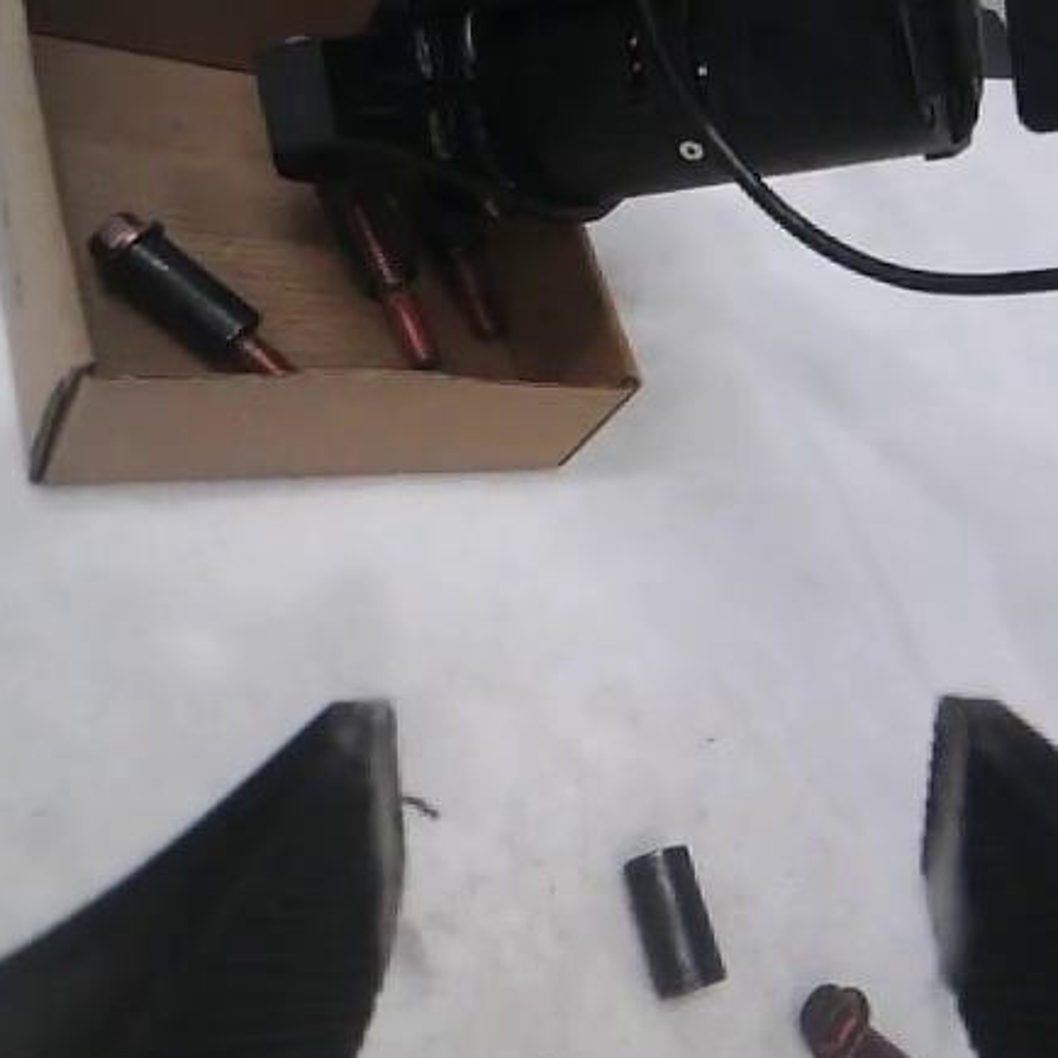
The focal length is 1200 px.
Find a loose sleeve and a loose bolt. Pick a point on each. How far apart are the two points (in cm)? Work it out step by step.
Loose sleeve: pixel (674, 920), depth ≈ 29.5 cm
Loose bolt: pixel (852, 1039), depth ≈ 30.5 cm
Difference across the image ≈ 5.6 cm
Depth difference = 30.5 - 29.5 = 1.0 cm
Straight-line distance = sqrt(difference across the image^2 + depth difference^2) = sqrt(5.6^2 + 1.0^2) = 5.7 cm
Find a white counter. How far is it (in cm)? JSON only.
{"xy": [1047, 532], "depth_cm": 47.8}
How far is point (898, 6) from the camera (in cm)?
23.9
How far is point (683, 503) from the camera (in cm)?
38.7
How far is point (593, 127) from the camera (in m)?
0.289
